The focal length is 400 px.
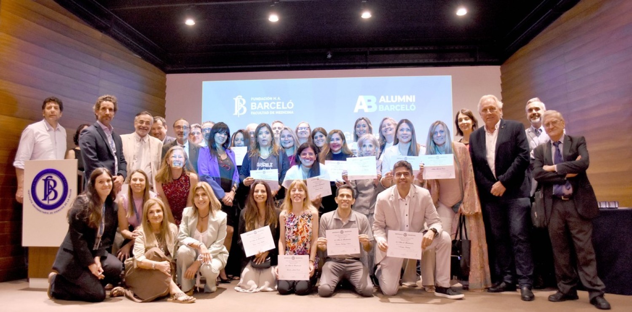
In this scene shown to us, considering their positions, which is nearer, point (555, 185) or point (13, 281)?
point (555, 185)

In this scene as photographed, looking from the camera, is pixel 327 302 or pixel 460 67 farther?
pixel 460 67

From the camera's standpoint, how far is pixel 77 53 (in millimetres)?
6117

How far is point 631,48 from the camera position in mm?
4867

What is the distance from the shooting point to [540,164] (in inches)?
151

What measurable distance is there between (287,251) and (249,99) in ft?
15.1

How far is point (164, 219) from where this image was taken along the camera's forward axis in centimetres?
405

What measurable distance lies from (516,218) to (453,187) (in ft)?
2.17

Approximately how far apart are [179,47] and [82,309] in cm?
619

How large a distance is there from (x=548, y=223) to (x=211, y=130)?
3.83 meters

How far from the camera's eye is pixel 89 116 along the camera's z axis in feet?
20.9

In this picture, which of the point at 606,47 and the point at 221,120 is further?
the point at 221,120

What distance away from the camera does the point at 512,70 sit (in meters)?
7.81

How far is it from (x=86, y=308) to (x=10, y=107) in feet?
10.00

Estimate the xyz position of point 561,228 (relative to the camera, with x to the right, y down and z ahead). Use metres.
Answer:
(2.25, 0.66, 3.66)

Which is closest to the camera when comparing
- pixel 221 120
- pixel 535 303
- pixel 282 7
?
pixel 535 303

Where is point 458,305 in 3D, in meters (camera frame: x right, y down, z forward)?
(1.26, 1.32, 3.54)

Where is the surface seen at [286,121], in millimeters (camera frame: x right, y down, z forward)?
(-593, -696, 8070)

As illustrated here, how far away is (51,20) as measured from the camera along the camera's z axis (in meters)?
5.56

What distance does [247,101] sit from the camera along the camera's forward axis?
8148 mm

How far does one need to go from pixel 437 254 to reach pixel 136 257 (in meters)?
2.94

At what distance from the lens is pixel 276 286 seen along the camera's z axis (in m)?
4.27

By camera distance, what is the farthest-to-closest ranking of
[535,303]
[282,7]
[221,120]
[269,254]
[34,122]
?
[221,120] → [282,7] → [34,122] → [269,254] → [535,303]
